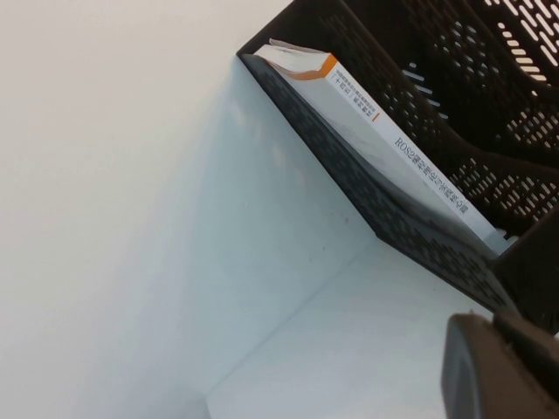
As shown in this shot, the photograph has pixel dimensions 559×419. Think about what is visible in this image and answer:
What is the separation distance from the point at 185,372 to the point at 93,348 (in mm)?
103

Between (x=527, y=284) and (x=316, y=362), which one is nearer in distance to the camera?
(x=527, y=284)

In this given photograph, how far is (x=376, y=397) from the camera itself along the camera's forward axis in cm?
45.8

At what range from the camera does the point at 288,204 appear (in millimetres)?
573

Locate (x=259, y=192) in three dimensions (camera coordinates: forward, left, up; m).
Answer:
(0.557, 0.017, 0.027)

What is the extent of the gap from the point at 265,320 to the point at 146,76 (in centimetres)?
29.2

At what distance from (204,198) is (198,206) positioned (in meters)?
0.010

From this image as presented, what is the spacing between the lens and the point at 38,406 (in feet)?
1.738

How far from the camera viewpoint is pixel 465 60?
56.3cm

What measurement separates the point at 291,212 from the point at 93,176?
0.207 m

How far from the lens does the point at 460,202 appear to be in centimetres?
38.5

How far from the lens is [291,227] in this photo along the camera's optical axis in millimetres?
581

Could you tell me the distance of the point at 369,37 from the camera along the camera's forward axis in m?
0.469

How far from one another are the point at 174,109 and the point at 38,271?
198 mm

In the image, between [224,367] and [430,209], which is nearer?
[430,209]

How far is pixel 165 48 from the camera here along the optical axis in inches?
19.21

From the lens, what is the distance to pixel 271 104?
1.763 ft

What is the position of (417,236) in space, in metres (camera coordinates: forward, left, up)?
(0.477, -0.127, -0.017)

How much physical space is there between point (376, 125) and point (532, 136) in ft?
1.005

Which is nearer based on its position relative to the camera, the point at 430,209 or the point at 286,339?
the point at 430,209

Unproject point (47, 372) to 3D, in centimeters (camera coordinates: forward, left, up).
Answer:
(52.4, 22.5, -15.3)
